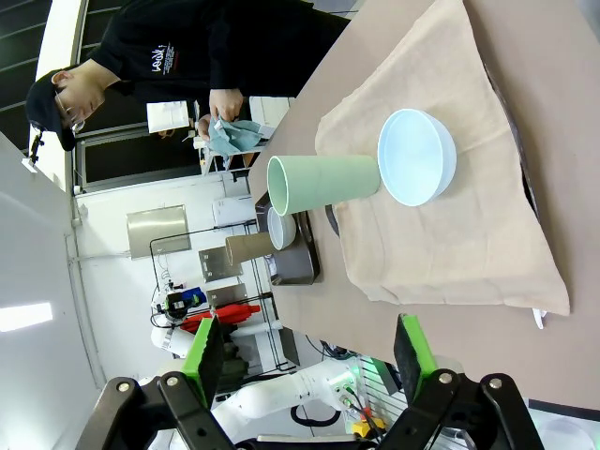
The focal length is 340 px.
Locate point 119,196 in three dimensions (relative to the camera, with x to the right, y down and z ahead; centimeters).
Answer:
(-265.7, -51.5, 438.7)

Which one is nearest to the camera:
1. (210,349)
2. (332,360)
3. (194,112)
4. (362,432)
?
(210,349)

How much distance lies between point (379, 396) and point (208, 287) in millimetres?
4024

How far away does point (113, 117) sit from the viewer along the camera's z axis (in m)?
4.662

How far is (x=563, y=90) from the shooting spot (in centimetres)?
22.7

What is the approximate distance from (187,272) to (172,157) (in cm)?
176.7

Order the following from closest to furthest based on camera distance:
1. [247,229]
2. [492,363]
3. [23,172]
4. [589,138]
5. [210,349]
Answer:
[210,349] → [589,138] → [492,363] → [23,172] → [247,229]

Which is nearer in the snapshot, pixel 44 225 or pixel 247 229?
pixel 44 225

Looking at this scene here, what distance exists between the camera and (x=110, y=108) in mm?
4645

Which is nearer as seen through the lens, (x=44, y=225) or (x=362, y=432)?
(x=362, y=432)

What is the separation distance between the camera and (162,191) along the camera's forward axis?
15.173 ft

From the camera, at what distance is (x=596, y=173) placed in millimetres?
217

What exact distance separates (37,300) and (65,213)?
1737 mm

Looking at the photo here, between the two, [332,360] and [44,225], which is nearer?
[332,360]

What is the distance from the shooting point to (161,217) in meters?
4.555

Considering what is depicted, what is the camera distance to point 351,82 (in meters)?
0.542

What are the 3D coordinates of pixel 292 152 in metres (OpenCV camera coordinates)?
(-0.031, -0.197, 0.825)

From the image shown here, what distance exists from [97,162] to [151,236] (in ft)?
4.941

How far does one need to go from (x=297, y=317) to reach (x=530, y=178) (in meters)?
0.835

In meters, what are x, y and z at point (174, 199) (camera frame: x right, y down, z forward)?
(-1.874, -0.477, 4.670)

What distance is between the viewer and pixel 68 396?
2567 mm

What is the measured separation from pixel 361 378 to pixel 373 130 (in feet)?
2.606

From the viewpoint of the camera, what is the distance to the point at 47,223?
3.152 metres
